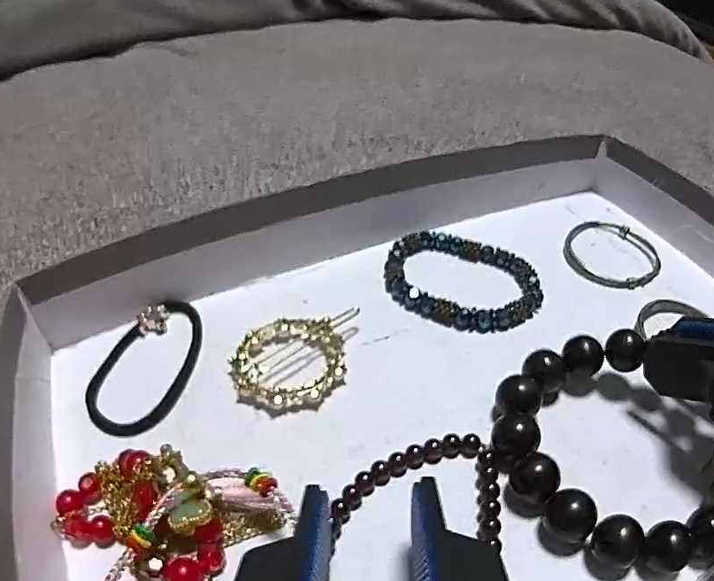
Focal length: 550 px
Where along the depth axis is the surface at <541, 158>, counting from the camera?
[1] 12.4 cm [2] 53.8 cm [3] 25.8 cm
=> [3]
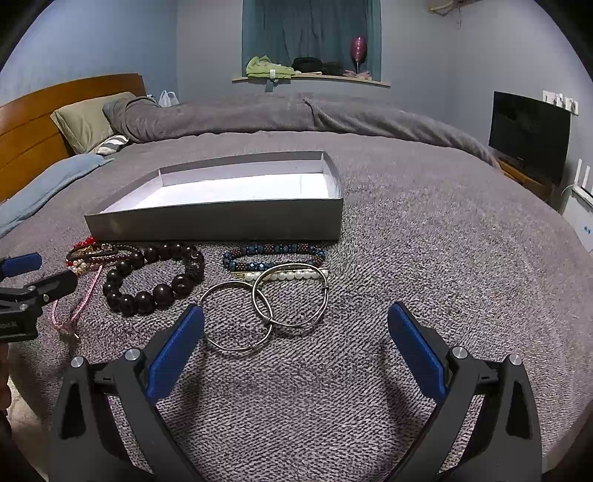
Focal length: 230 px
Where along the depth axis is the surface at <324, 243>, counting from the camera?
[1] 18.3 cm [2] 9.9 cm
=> [1]
